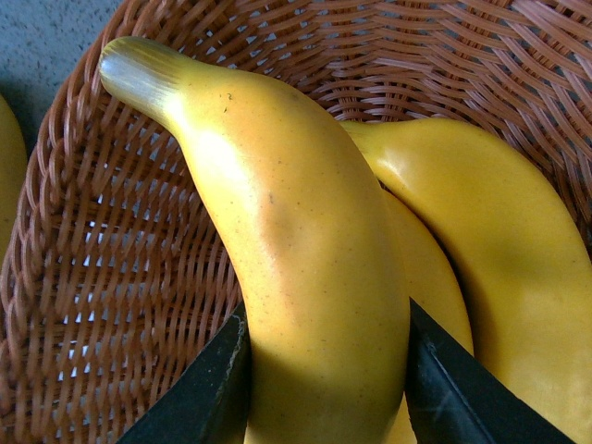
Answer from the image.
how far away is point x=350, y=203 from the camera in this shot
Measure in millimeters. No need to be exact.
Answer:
74 millimetres.
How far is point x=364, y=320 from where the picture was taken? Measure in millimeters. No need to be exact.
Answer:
72 millimetres.
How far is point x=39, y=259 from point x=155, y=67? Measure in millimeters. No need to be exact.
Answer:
88 millimetres.
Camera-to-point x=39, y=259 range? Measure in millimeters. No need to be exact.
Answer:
132 millimetres.
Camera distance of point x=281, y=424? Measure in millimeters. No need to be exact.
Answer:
76 millimetres.
